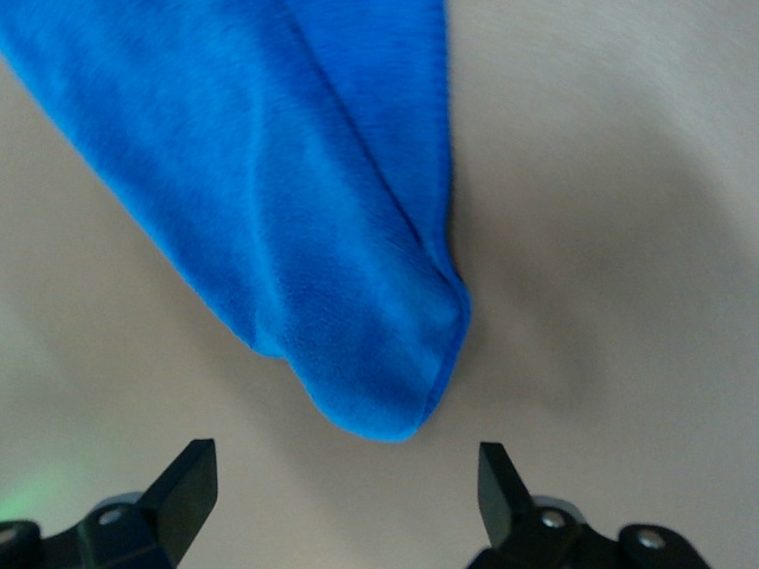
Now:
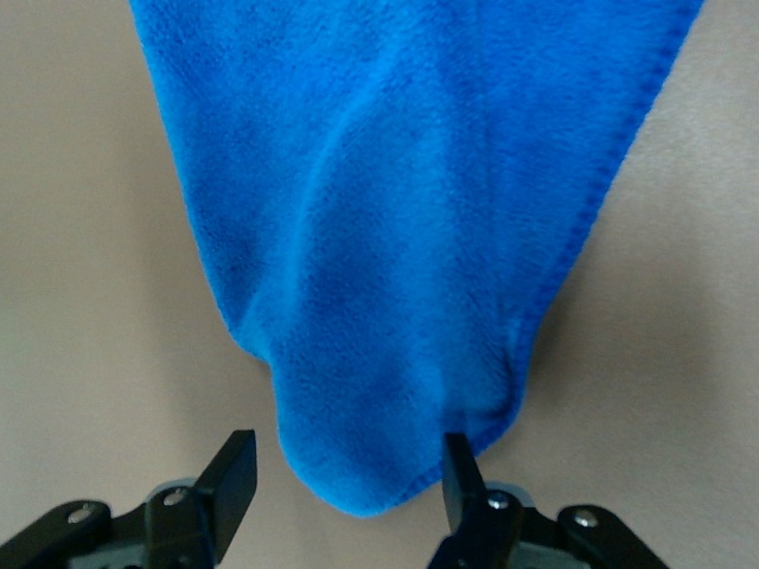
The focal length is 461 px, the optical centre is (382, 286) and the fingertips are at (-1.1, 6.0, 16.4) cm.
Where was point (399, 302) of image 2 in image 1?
[352, 269]
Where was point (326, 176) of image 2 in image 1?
[258, 203]
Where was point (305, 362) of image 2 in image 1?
[305, 341]
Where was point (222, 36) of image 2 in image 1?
[147, 139]
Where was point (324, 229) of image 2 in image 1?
[275, 242]
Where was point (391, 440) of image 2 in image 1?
[398, 372]
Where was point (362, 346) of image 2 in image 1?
[342, 313]
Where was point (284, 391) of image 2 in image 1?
[301, 369]
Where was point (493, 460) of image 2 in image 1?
[476, 354]
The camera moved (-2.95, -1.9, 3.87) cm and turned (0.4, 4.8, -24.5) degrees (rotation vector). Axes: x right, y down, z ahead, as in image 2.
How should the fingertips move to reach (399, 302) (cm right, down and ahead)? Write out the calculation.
Match in image 1: (352, 269)
Lens distortion: small
With the camera's turn undone = (352, 269) rotated by (-0.4, -4.8, 24.5) degrees = (323, 253)
Disparity in x = 323 - 399 = -76 px
Pixels from centre = 323 - 382 = -59 px
Depth = (focal length · move right - pixels from centre · move ahead) / disparity = (461 · (-2.95) - (-59) · 3.87) / (-76) = (-1359.95 - (-228.33)) / (-76) = -1131.62 / (-76) = 14.9 cm
Right of the camera = (x - centre x) · depth / focal length = (399 - 382) · 14.9 / 461 = 0.5 cm
Down from the camera = (y - centre y) · depth / focal length = (302 - 286) · 14.9 / 461 = 0.5 cm
Offset = (right, down, depth) - fingertips = (0.5, 0.5, 14.9) - (-1.1, 6.0, 16.4) = (1.6, -5.5, -1.5) cm
Would closing now pinch that exact spot? no
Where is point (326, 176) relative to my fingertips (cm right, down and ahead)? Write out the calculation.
Match in image 1: (258, 203)
Lens distortion: small
With the camera's turn undone = (258, 203) rotated by (-0.4, -4.8, 24.5) degrees = (263, 151)
Disparity in x = 263 - 326 = -63 px
Pixels from centre = 263 - 382 = -119 px
Depth = (focal length · move right - pixels from centre · move ahead) / disparity = (461 · (-2.95) - (-119) · 3.87) / (-63) = (-1359.95 - (-460.53)) / (-63) = -899.42 / (-63) = 14.3 cm
Right of the camera = (x - centre x) · depth / focal length = (326 - 382) · 14.3 / 461 = -1.7 cm
Down from the camera = (y - centre y) · depth / focal length = (176 - 286) · 14.3 / 461 = -3.4 cm
Offset = (right, down, depth) - fingertips = (-1.7, -3.4, 14.3) - (-1.1, 6.0, 16.4) = (-0.6, -9.4, -2.1) cm
Would closing now pinch that exact spot? no
